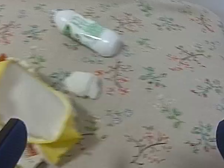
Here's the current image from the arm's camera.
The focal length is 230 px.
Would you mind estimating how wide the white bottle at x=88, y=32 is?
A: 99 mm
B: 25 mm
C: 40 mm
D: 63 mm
C
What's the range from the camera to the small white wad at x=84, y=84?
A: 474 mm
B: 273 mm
B
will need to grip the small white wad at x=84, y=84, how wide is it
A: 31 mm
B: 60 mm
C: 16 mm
A
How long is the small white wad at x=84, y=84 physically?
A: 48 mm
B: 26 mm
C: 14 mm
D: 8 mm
A
